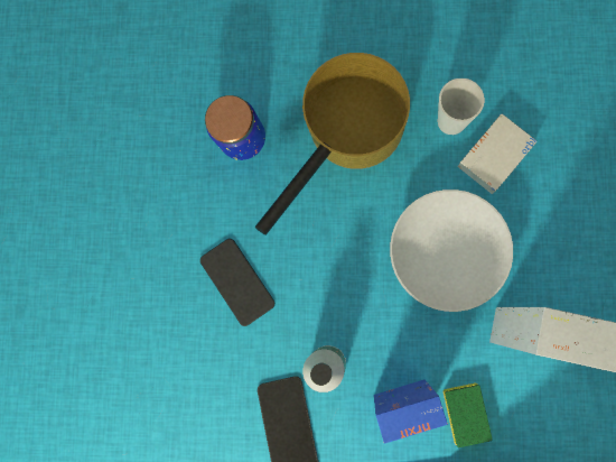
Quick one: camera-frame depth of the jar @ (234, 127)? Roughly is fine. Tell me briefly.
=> Close to 933 mm.
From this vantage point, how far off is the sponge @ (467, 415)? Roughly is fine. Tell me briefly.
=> Its depth is about 917 mm.
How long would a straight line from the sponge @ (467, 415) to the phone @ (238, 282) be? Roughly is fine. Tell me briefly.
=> It comes to 430 mm.
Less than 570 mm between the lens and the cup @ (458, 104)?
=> no
